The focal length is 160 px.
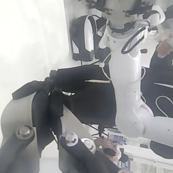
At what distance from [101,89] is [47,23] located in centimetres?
44.4

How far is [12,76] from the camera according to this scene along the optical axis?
14.13 inches

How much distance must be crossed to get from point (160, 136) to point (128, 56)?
293 millimetres

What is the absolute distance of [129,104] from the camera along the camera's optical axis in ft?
1.903

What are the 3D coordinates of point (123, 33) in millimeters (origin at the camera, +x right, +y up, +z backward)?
(84, 130, -435)

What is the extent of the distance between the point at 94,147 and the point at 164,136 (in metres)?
0.554

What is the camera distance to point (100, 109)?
0.832 meters

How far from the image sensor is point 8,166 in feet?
0.215

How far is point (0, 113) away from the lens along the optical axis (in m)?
0.322

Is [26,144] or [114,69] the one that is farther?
[114,69]

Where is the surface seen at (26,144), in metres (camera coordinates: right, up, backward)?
(-0.032, -0.031, -0.078)

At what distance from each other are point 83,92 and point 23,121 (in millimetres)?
795

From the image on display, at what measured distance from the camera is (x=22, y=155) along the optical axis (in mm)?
74

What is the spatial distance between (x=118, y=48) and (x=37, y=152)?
1.400 feet

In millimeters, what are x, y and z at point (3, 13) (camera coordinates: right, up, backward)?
(-182, 160, -327)

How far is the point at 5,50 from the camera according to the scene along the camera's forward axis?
33.4cm

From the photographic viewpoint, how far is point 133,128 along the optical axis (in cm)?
60.6

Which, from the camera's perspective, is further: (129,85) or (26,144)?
(129,85)

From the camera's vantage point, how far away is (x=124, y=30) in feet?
1.391

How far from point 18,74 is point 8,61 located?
0.047 metres
